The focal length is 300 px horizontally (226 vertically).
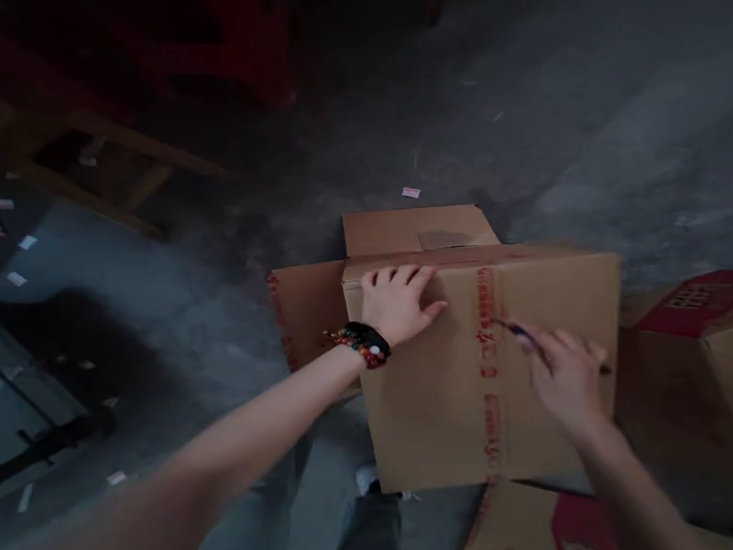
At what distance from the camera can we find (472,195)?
2.614 feet

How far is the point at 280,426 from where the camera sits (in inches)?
9.42

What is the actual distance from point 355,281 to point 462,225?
453 millimetres

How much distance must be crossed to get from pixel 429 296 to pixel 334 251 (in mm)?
468

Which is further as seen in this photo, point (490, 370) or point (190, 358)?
point (190, 358)

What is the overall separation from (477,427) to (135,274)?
0.90 m

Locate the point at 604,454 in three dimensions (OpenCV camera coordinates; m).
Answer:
(0.195, 0.194, 0.252)

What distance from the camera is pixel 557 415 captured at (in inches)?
11.30

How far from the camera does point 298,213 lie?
78.4cm

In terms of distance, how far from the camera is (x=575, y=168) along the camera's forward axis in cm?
81.4

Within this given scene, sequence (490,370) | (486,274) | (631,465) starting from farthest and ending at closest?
(490,370)
(486,274)
(631,465)

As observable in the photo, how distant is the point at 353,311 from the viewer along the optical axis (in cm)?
39.7

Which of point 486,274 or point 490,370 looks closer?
point 486,274

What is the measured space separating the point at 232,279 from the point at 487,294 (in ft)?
2.09

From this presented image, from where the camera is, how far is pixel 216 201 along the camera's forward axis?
0.77 m

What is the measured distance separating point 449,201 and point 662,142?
2.105 feet

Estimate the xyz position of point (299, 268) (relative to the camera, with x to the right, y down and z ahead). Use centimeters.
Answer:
(-14.7, -1.8, 65.7)

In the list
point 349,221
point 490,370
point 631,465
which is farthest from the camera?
point 349,221

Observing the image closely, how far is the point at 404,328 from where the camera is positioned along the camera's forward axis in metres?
0.34

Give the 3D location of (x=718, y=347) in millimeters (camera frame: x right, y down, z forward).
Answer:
(598, 162, 519)

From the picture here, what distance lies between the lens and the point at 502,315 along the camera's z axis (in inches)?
16.22

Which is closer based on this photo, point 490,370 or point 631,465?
point 631,465

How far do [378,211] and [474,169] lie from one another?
0.29m
